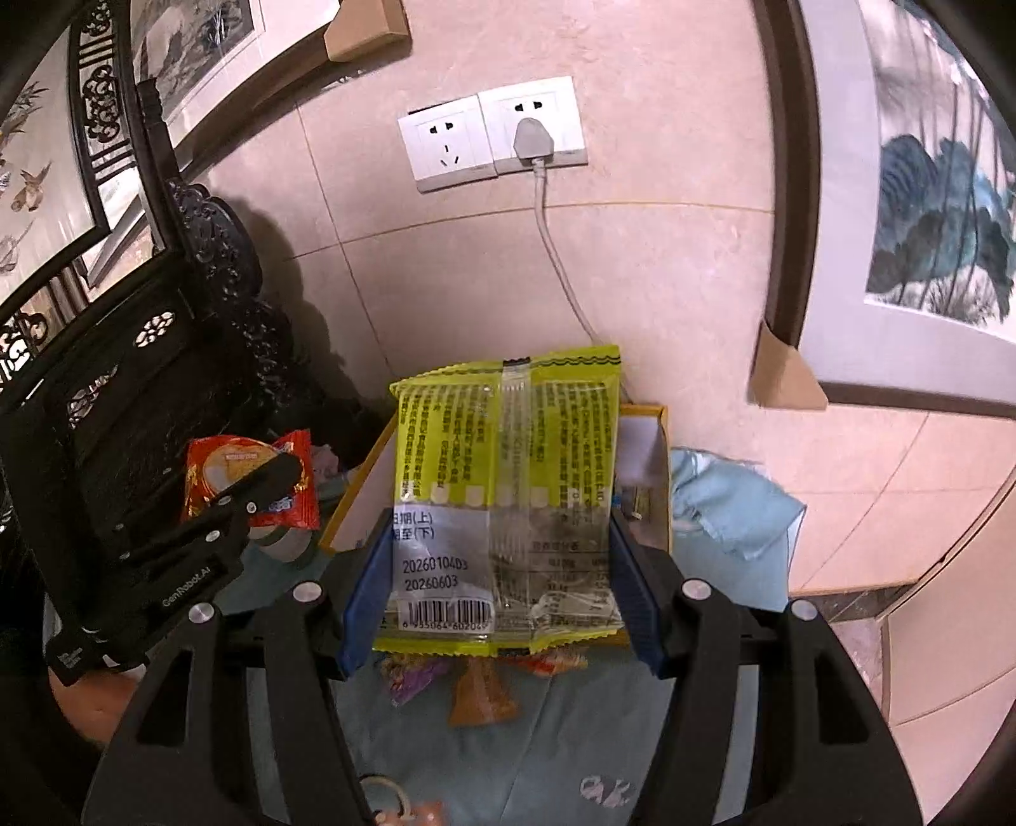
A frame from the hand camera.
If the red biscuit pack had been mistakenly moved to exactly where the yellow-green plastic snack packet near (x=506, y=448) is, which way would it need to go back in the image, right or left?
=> left
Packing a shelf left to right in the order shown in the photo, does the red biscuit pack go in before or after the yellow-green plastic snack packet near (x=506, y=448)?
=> before
